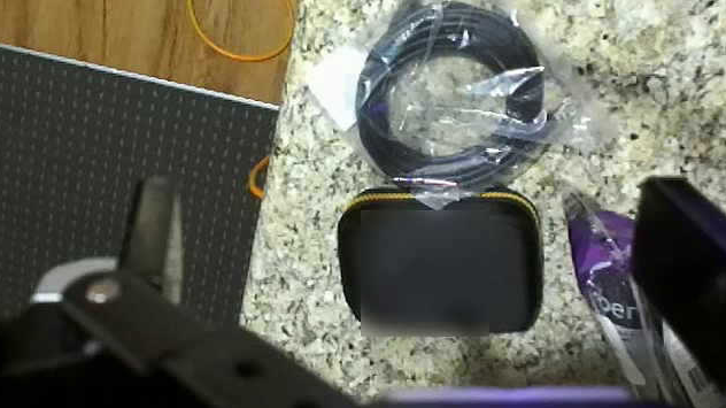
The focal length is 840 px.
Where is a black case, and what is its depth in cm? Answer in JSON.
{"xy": [441, 264], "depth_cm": 57.8}
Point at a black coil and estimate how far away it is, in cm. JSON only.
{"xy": [452, 29], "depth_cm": 55.4}
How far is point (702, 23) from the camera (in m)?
0.552
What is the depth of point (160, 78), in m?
1.570
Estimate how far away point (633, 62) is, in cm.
56.8
